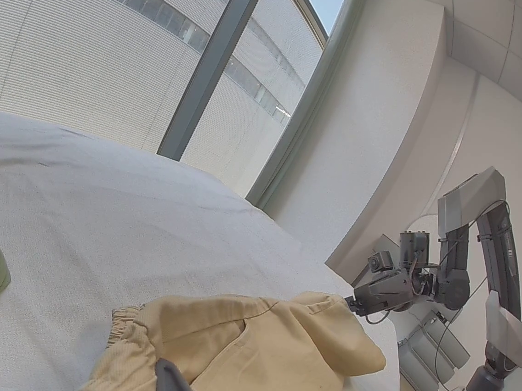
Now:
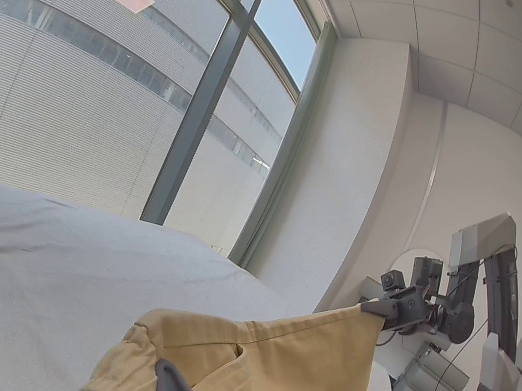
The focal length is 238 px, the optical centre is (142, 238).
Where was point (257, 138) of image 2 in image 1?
[279, 85]
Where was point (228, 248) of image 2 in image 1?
[245, 190]
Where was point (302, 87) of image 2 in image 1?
[330, 34]
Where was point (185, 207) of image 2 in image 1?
[202, 147]
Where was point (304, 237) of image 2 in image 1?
[321, 188]
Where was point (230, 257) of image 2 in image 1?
[248, 198]
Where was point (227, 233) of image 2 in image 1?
[243, 179]
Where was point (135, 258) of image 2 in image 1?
[151, 184]
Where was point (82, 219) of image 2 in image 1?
[97, 149]
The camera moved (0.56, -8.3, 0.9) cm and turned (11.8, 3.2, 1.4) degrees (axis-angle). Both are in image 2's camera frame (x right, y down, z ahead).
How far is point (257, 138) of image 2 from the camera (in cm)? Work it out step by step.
In image 1: (279, 85)
Lens distortion: too large to triangulate
Depth by eye ≈ 177.8 cm
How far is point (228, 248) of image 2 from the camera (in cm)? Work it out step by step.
In image 1: (245, 190)
Lens distortion: too large to triangulate
Depth by eye ≈ 213.7 cm
